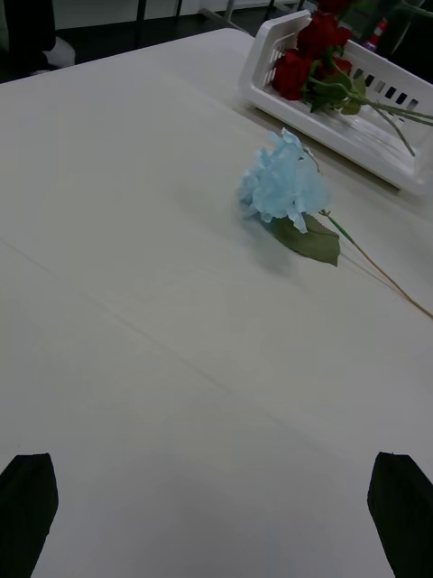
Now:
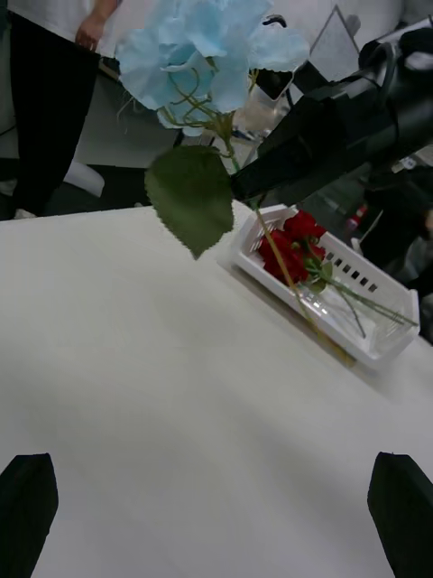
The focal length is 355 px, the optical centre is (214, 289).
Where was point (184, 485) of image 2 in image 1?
[244, 336]
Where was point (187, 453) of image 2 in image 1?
[240, 307]
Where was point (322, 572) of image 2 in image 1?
[391, 389]
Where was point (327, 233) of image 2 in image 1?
[351, 41]
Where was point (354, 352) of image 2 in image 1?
[398, 180]
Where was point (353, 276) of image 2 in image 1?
[387, 95]
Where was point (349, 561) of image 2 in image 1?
[415, 376]
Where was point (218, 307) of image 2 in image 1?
[240, 155]
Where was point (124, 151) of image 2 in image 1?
[85, 1]
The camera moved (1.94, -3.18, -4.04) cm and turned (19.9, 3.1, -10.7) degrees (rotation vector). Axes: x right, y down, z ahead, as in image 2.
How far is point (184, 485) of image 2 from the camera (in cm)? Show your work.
Same point in image 1: (244, 336)
Lens distortion: small
Corrected for the turn = (244, 336) rotated by (-19.9, -3.1, 10.7) degrees = (204, 476)
Disparity in x = 204 − 184 = 20 px
Pixels from centre = 204 − 214 = -10 px
Depth = (focal length × move right − pixels from centre × move ahead) ÷ disparity = (355 × 1.94 − (-10) × (-4.04)) ÷ 20 = (688.7 − 40.4) ÷ 20 = 648.3 ÷ 20 = 32.4 cm
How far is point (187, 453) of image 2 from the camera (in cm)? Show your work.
Same point in image 1: (240, 307)
Lens distortion: small
Corrected for the turn = (240, 307) rotated by (-19.9, -3.1, 10.7) degrees = (206, 441)
Disparity in x = 206 − 187 = 19 px
Pixels from centre = 206 − 214 = -8 px
Depth = (focal length × move right − pixels from centre × move ahead) ÷ disparity = (355 × 1.94 − (-8) × (-4.04)) ÷ 19 = (688.7 − 32.32) ÷ 19 = 656.38 ÷ 19 = 34.5 cm
